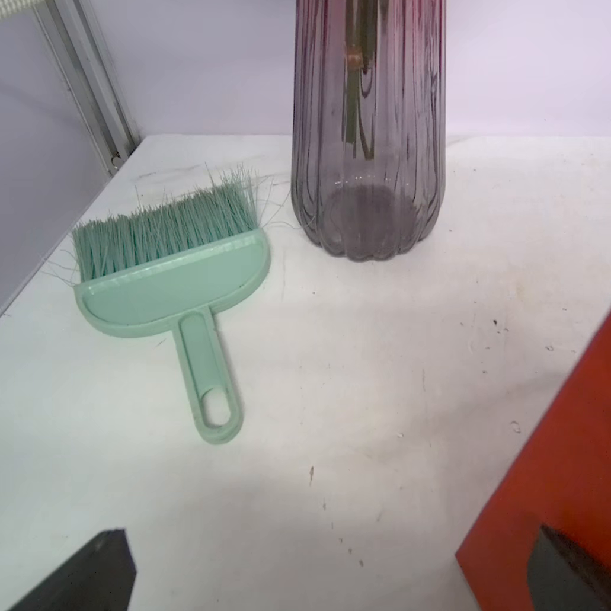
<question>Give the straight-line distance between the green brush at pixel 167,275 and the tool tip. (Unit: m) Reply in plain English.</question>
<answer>Distance from the claw tips to the green brush at pixel 167,275 is estimated at 0.216 meters.</answer>
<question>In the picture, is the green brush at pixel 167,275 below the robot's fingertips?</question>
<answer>No.</answer>
